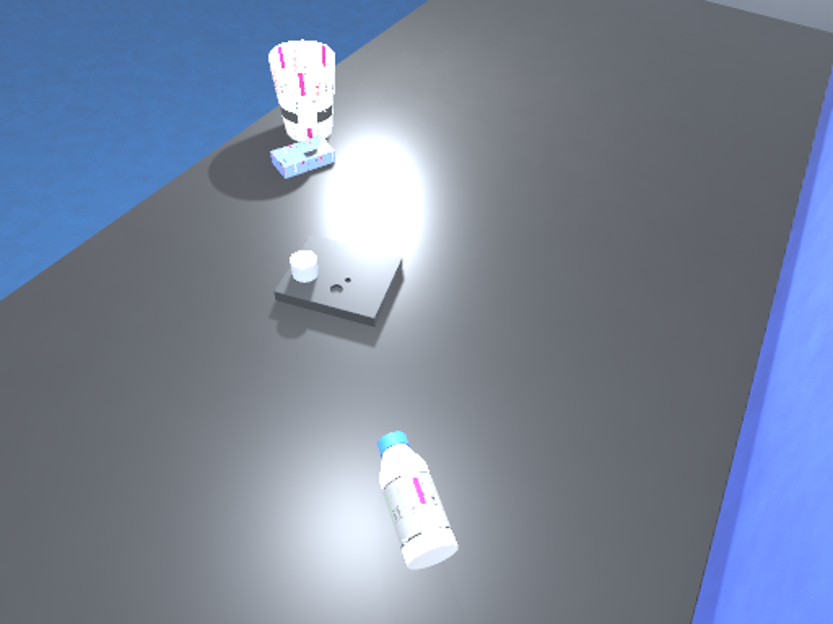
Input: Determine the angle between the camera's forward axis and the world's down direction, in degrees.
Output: 40°
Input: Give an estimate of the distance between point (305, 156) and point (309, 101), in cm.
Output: 8.3 cm
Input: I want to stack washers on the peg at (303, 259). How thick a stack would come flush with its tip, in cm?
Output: 2.4 cm
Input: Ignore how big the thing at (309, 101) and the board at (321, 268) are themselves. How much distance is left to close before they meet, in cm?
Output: 23.1 cm
